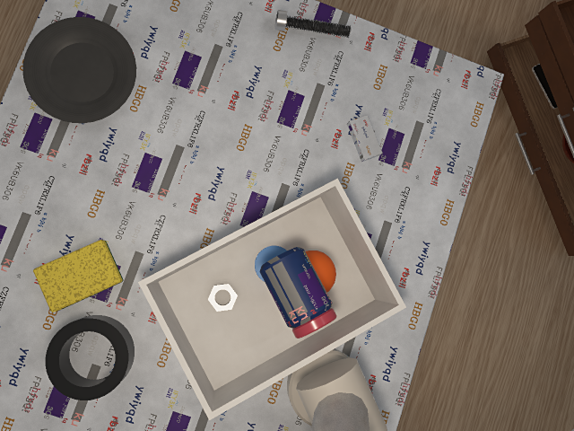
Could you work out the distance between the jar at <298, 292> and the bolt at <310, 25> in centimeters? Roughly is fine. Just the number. 44
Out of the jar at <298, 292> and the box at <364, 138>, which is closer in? jar
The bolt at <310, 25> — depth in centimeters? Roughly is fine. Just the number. 84
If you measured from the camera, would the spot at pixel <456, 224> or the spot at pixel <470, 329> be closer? spot at pixel <456, 224>
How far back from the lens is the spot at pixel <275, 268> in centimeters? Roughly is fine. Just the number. 69
